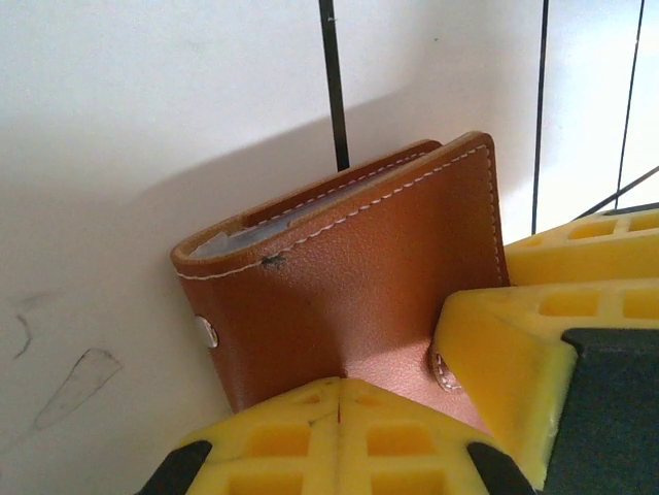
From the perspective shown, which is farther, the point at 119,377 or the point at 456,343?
the point at 456,343

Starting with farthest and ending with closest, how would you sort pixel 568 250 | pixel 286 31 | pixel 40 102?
pixel 568 250, pixel 286 31, pixel 40 102

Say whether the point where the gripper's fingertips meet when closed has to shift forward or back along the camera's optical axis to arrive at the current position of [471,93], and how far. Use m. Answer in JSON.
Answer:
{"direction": "forward", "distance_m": 0.025}

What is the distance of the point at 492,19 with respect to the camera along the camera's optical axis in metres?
0.12

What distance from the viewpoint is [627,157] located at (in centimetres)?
21.8

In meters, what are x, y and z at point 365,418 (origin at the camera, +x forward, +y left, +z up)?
(0.071, -0.007, -0.029)

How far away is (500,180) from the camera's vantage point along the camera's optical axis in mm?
140

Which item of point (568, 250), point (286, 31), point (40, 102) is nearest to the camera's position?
point (40, 102)

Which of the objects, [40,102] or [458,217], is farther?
[458,217]

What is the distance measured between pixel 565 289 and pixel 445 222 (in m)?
0.03

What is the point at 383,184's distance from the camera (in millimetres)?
80

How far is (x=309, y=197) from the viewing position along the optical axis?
3.38 inches

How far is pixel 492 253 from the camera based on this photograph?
10.3cm

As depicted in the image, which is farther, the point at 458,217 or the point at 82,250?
the point at 458,217

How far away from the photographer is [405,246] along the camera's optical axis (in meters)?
0.09

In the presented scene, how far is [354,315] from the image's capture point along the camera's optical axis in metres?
0.08

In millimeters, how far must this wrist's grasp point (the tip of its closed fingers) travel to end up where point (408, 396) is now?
20

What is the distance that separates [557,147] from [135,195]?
16.0 centimetres

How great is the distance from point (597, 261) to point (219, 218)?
0.09 m

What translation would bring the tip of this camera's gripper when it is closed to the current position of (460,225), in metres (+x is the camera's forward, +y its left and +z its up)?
(0.002, -0.030, 0.040)

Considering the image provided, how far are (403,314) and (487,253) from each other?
0.03m

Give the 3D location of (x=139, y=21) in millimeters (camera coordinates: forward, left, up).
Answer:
(63, 29, 35)

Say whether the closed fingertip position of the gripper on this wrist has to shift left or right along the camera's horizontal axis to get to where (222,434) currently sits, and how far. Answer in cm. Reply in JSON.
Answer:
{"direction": "left", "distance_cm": 1.8}

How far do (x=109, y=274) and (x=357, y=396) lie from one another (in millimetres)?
51

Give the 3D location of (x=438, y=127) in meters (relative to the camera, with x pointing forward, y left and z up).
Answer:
(0.113, -0.031, 0.034)

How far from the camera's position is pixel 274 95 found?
80 millimetres

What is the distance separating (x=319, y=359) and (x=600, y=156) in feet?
0.61
